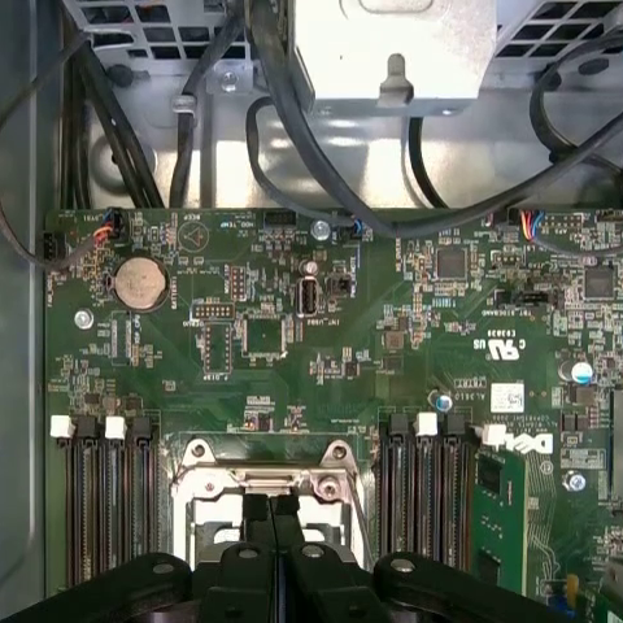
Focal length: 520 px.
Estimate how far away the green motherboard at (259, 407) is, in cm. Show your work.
Actual size ≈ 22.6 cm
Edge pixels: (45, 401), (612, 417)
Size in the image = √((612 − 45)² + (417 − 401)²) = 567 px
Distance from the camera = focal length × actual size / size in the image = 520 × 22.6 / 567 = 20.7 cm
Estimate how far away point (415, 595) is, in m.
0.101
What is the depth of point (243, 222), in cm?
20.5
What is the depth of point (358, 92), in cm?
12.3
